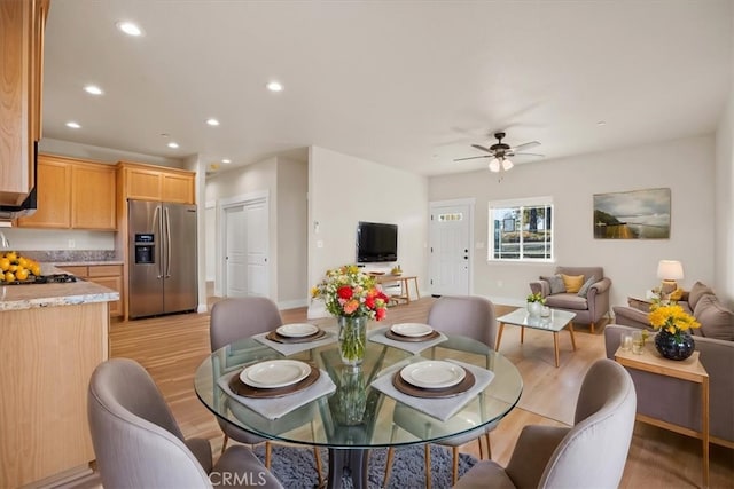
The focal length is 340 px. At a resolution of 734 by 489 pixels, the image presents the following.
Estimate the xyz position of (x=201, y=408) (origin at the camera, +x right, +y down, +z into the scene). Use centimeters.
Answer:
(-118, 117, 242)

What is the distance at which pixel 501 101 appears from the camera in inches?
140

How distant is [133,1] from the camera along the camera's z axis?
2111 mm

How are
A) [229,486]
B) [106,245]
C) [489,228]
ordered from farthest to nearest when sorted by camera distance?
[489,228] > [106,245] > [229,486]

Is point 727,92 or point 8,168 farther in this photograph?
point 727,92

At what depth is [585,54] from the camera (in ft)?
8.77

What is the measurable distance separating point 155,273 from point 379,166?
4.16 metres

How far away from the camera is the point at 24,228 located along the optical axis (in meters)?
4.57

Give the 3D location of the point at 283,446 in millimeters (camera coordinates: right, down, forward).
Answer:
(-494, 1199, 2010)

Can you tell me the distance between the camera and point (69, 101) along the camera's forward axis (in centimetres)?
357

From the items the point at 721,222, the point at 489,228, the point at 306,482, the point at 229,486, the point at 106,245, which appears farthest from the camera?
the point at 489,228

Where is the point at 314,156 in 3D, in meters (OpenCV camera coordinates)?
(-0.81, -1.37, 5.23)

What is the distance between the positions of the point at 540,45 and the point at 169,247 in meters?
5.41

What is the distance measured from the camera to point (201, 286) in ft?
18.8

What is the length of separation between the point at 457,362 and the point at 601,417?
2.35ft

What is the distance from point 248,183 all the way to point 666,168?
687 cm

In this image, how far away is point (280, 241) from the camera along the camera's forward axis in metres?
5.91

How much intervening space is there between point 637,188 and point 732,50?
289cm

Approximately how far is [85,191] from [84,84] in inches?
89.1

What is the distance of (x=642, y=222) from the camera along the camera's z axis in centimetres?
509

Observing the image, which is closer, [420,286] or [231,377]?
[231,377]

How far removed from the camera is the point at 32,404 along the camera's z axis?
1605 millimetres
